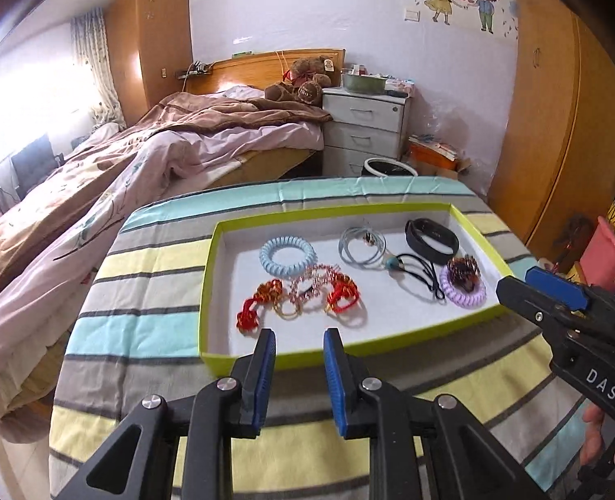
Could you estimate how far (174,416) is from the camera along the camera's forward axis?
5.9 cm

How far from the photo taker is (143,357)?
0.160 meters

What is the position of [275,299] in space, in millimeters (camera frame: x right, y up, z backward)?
(-27, -42, -208)

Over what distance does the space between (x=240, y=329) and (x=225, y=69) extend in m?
2.145

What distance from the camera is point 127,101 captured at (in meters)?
1.625

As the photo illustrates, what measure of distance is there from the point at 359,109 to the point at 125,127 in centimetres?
223.5

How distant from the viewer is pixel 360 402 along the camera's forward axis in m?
0.071

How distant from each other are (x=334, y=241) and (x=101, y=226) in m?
0.493

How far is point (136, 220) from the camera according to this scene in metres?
0.314

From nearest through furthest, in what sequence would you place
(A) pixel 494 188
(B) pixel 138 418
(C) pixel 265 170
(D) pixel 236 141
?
(B) pixel 138 418
(D) pixel 236 141
(C) pixel 265 170
(A) pixel 494 188

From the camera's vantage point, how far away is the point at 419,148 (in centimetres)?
120.4

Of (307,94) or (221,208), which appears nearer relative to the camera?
(221,208)

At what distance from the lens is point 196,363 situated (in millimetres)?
162

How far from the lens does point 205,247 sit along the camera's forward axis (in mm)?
266

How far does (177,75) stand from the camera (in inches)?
64.23

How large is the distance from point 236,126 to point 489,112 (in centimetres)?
139.9

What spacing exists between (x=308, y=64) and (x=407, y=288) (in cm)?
143.4

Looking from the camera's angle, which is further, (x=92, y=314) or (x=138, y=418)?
(x=92, y=314)

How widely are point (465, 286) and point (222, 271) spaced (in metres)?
0.240

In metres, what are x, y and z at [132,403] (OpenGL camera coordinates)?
(-0.133, -0.113, -0.128)

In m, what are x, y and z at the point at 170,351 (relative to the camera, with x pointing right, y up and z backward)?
(-0.110, -0.080, -0.167)

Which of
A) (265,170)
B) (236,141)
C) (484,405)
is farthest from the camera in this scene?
(265,170)

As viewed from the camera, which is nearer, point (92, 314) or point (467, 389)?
point (467, 389)
